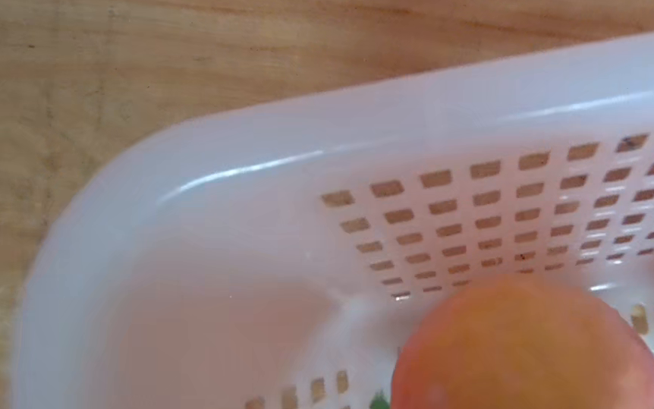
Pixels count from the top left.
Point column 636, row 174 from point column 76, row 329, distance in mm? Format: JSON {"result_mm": 112}
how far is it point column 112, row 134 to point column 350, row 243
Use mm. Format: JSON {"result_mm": 141}
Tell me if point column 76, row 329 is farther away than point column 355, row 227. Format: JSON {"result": false}
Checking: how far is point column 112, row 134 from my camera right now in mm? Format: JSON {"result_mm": 236}
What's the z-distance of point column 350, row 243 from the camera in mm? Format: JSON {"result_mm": 129}
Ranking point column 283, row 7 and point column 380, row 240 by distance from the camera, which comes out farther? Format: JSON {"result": "point column 283, row 7"}
